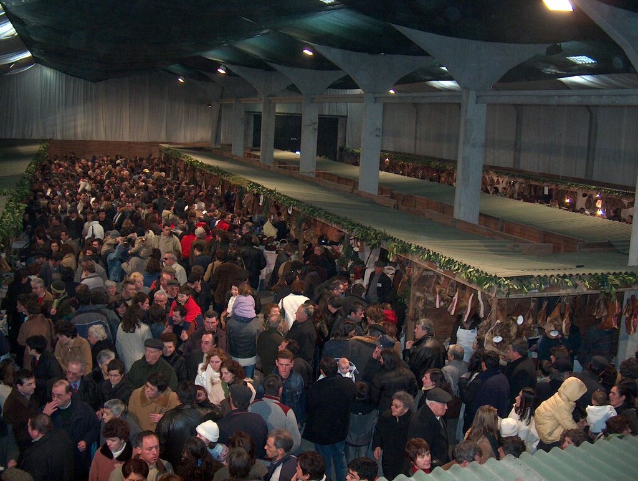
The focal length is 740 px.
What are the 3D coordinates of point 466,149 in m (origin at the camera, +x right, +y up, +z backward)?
(2.97, 1.84, -14.91)

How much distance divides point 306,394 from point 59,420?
219 cm

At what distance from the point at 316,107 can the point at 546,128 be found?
913 cm

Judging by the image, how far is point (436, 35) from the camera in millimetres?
14508

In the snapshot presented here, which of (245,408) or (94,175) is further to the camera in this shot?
(94,175)

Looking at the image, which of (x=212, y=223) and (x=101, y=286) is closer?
(x=101, y=286)

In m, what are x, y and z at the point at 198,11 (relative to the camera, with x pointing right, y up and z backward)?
(-1.99, 3.79, -12.24)

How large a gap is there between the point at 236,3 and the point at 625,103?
6.20 m

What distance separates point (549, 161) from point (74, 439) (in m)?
24.7

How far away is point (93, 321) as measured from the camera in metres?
7.98

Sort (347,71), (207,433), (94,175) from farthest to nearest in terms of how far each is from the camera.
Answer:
(94,175) → (347,71) → (207,433)

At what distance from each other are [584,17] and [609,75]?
969cm

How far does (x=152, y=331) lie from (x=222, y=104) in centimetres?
3302

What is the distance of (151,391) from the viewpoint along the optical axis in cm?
628

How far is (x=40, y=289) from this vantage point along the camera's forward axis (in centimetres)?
899

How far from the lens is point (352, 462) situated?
16.8 feet

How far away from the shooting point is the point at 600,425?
21.8 ft

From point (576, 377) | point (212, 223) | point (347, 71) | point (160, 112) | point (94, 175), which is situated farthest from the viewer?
point (160, 112)

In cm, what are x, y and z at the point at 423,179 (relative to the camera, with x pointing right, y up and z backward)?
(454, 267, -3219)

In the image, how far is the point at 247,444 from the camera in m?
5.20

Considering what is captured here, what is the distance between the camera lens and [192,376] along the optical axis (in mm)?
7355

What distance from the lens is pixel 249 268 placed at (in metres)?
12.7

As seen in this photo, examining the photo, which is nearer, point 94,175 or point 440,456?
point 440,456
